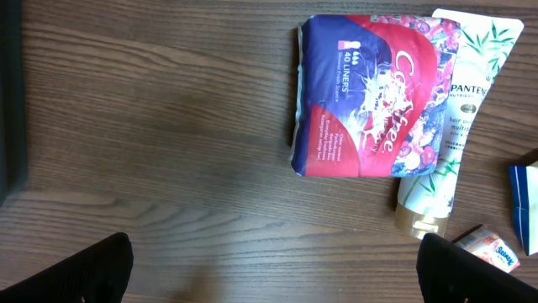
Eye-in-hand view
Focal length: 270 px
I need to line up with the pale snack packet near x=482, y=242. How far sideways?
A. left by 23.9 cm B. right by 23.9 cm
B.
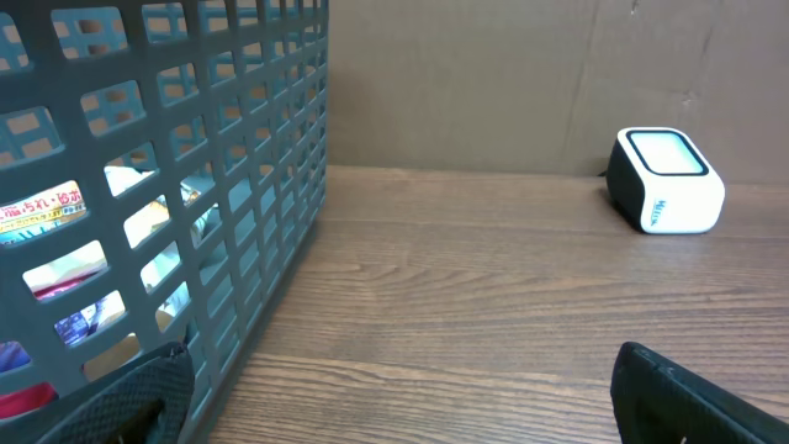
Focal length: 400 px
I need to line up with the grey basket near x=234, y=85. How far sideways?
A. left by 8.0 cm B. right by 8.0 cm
A.
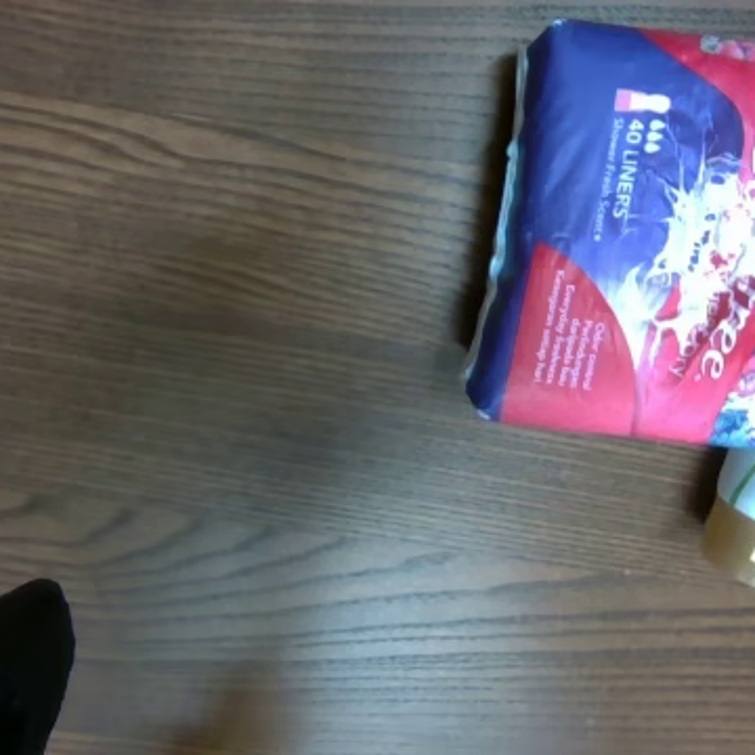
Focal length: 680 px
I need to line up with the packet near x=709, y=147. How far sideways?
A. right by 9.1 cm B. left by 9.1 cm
A.
